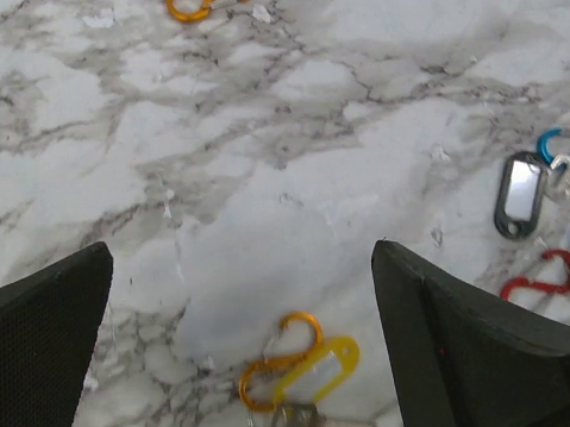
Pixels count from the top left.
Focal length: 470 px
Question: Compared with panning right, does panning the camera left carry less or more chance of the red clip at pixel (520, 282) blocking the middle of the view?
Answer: Less

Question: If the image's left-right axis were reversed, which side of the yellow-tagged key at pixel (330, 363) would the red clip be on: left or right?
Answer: Left

